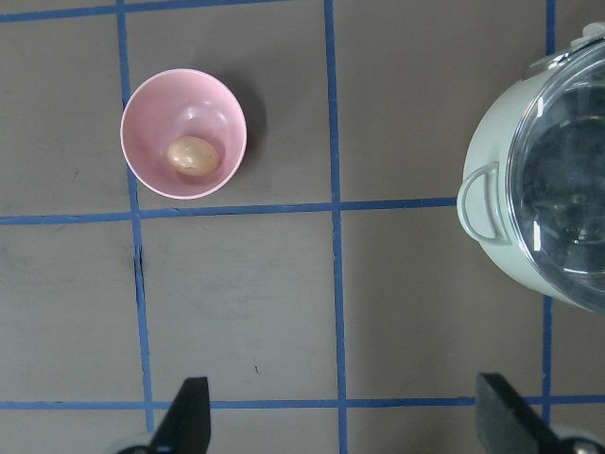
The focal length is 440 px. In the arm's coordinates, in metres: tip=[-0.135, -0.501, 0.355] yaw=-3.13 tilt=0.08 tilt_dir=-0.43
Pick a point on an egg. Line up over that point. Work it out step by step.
Egg: at (194, 158)
Where the gripper would land: (336, 255)
Error right in the image ≈ -0.154 m
Error up in the image ≈ 0.112 m
Image right, in the arm's axes = (cos(yaw), sin(yaw)) = (cos(-3.13), sin(-3.13)) = (-1.000, -0.012)
Image up, in the arm's axes = (-sin(yaw), cos(yaw)) = (0.012, -1.000)
Move = error right × image right + error up × image up = -0.154 × (-1.000, -0.012) + 0.112 × (0.012, -1.000) = (0.155, -0.110) m
Goal = tip + move = (-0.135, -0.501) + (0.155, -0.110) = (0.020, -0.611) m
Distance to move = √(0.155² + (-0.110)²) = 0.190 m
Already lined up (within 0.02 m)? 0.190 ≥ 0.02, so no
